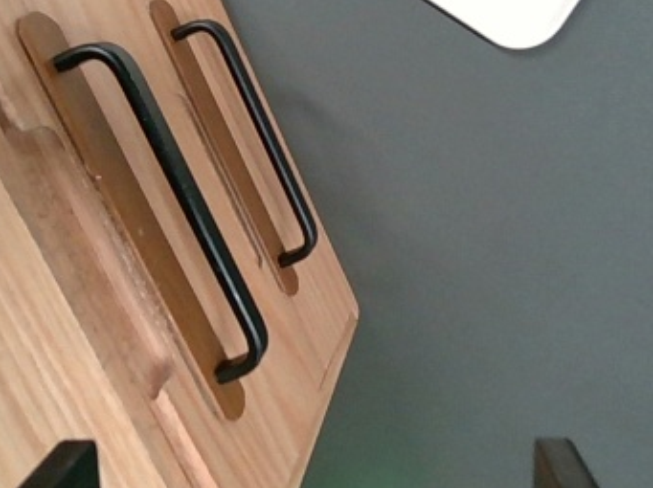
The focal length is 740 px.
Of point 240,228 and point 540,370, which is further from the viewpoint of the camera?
point 540,370

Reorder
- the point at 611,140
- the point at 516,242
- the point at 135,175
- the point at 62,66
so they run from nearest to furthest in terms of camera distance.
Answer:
the point at 62,66
the point at 135,175
the point at 611,140
the point at 516,242

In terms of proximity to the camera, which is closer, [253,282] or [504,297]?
[253,282]

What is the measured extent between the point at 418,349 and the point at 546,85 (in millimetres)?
249

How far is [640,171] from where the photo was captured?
21.73 inches

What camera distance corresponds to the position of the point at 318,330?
1.726 ft

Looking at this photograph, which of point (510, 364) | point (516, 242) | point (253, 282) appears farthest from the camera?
point (510, 364)

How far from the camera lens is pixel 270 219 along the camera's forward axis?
1.672ft

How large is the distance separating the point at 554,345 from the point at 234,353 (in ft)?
1.106

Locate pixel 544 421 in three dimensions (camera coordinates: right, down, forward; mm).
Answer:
(190, 155, 644)

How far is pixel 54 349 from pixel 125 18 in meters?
0.199

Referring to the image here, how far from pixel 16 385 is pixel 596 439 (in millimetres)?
502

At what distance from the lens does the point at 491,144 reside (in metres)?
0.568

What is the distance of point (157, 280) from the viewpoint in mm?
341

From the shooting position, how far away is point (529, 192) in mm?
575

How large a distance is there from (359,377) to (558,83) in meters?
0.307

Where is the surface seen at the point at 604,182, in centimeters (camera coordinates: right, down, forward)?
(21.5, -4.8, 56.1)

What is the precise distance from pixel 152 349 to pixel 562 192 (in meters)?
0.364

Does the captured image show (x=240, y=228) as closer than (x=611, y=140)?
Yes

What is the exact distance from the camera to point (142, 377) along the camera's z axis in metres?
0.321

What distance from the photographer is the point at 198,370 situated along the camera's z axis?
1.139 ft

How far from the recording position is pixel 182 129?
0.428 metres

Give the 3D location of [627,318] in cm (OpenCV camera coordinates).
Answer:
(24.5, 6.1, 59.6)
